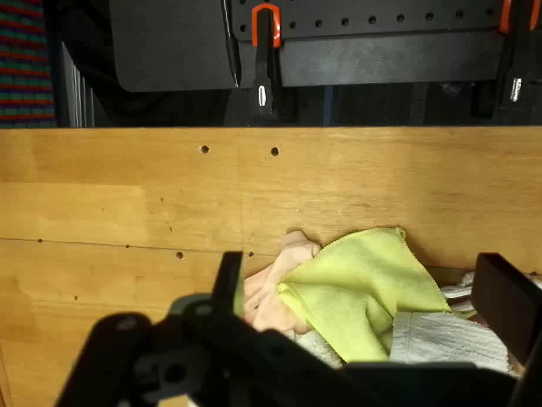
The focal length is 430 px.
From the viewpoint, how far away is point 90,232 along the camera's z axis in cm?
54.7

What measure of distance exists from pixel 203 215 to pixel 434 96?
28.8 centimetres

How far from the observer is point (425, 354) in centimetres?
36.1

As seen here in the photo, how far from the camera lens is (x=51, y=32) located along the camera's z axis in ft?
4.523

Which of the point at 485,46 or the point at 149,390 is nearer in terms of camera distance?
the point at 149,390

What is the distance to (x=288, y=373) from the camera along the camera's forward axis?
0.084 m

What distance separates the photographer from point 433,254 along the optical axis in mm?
441

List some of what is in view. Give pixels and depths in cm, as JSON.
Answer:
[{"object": "yellow towel", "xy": [366, 281], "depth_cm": 41.7}, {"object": "worktop", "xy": [78, 205], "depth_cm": 54.3}, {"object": "perforated black plate", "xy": [389, 26], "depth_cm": 40.8}, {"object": "peach t-shirt", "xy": [271, 309], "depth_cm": 45.0}, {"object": "white towel", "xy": [441, 338], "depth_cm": 36.6}]

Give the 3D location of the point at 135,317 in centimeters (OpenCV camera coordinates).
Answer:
(-3.4, 2.9, 10.9)

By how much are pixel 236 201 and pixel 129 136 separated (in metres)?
0.147

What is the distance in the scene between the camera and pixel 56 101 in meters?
1.397

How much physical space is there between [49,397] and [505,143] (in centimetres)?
67.5

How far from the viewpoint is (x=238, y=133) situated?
467 mm

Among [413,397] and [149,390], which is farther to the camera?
[149,390]

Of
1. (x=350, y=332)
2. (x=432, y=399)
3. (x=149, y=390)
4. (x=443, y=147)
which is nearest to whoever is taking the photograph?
(x=432, y=399)

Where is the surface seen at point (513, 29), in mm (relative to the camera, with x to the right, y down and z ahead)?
(213, -153, 376)

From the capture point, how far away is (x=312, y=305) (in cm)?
40.5
